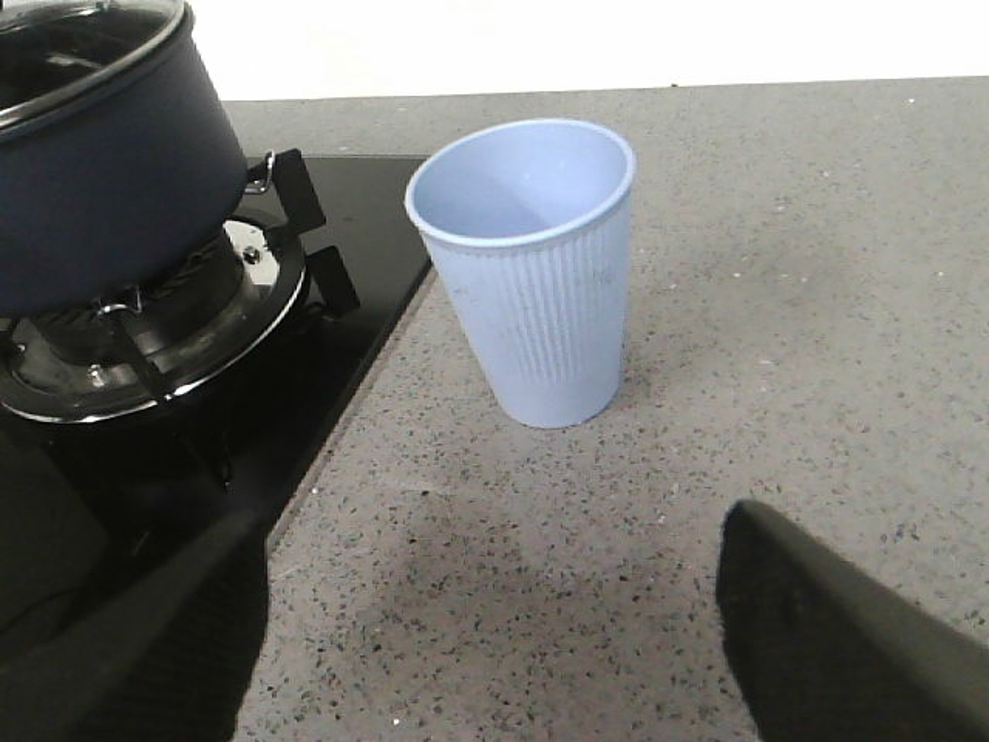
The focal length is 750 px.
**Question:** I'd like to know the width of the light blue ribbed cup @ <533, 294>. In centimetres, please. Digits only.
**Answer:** 7.2

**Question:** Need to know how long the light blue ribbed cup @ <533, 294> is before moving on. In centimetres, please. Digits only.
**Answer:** 11.8

